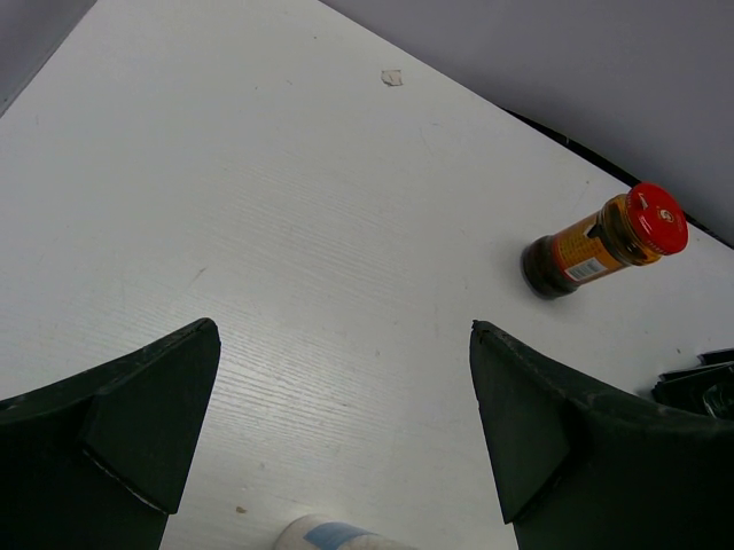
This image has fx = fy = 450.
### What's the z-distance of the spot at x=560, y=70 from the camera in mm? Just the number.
533

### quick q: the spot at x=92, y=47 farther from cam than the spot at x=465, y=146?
nope

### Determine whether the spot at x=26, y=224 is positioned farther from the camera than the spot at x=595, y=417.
yep

